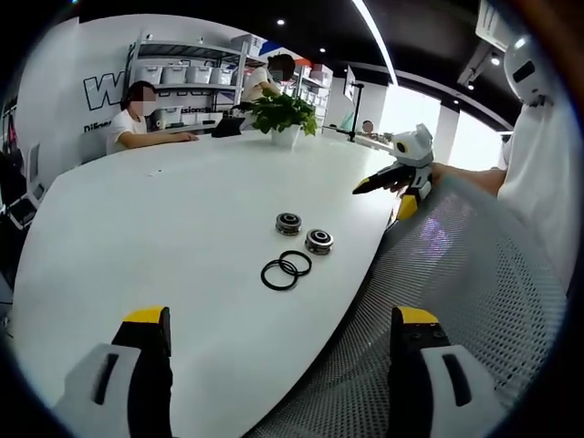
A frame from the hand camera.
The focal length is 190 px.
1. Which is nearer to us in this shot, point x=365, y=331 or point x=383, y=235?
point x=365, y=331
2. Tell me which of point x=351, y=94 and point x=363, y=105 is more distant from the lens.
point x=363, y=105
3. What is the depth value of point x=244, y=316 in centimetres?
17.9 cm
4. i need the depth for point x=284, y=331
I need it in centimetres.
17.1 cm
